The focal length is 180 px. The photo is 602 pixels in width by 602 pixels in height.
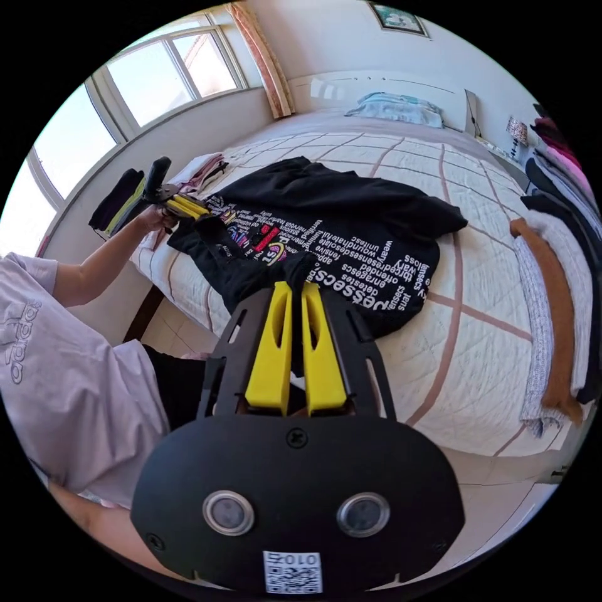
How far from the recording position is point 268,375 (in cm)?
6.7

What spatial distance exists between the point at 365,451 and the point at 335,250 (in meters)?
0.26

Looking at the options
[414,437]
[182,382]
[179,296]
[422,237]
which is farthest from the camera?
[179,296]

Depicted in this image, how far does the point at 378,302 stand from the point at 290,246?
0.17m

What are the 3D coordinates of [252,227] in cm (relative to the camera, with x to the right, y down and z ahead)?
(-10.3, -16.5, 33.6)

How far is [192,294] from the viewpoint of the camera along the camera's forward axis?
345 millimetres

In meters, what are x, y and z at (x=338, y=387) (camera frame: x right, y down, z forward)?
(0.014, 0.031, 0.064)

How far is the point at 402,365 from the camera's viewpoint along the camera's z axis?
183 millimetres

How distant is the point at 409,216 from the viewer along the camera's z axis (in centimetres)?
21.9

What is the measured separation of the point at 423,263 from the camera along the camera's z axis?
8.10 inches

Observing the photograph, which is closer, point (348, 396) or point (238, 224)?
point (348, 396)

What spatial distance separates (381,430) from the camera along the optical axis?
4.5 centimetres

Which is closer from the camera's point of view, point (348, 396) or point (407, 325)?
point (348, 396)

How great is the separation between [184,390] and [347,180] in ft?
1.73

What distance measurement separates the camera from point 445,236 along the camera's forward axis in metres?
0.23

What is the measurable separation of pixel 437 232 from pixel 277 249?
0.873 feet

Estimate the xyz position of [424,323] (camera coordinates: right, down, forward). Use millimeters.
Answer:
(152, 20, 188)

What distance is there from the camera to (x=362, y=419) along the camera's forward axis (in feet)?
0.16

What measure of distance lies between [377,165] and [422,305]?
451mm

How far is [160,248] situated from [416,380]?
72.8cm

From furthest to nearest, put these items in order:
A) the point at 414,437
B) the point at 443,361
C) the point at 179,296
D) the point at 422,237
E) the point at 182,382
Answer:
the point at 179,296, the point at 182,382, the point at 422,237, the point at 443,361, the point at 414,437

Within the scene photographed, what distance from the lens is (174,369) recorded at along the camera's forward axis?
31.6 centimetres

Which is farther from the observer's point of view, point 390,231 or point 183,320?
point 183,320
